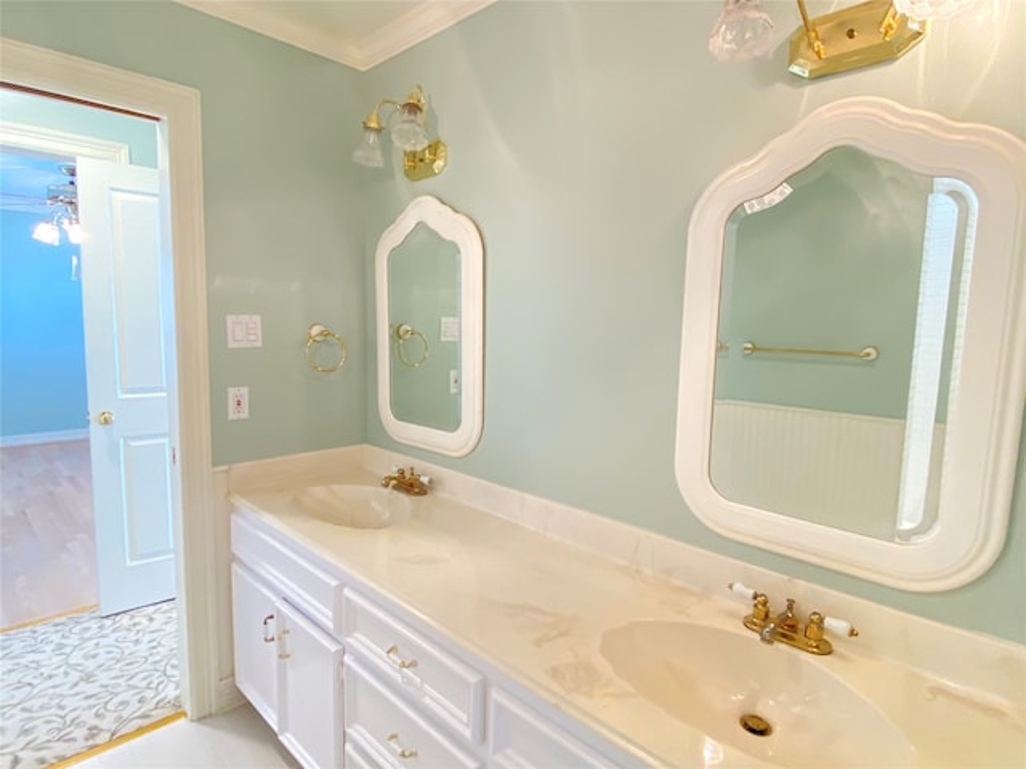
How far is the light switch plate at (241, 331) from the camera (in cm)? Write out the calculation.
Endpoints: (226, 331), (262, 331)
Actual size: about 13.0 cm
Size in pixels = 262 - 226 = 36 px
Focal length: about 540 px
Depth = focal length * actual size / size in pixels = 540 * 13.0 / 36 = 195.0 cm
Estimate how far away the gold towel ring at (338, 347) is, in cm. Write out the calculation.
Endpoints: (323, 324), (323, 374)
Actual size: about 19.6 cm
Size in pixels = 374 - 324 = 50 px
Depth = focal length * actual size / size in pixels = 540 * 19.6 / 50 = 211.7 cm
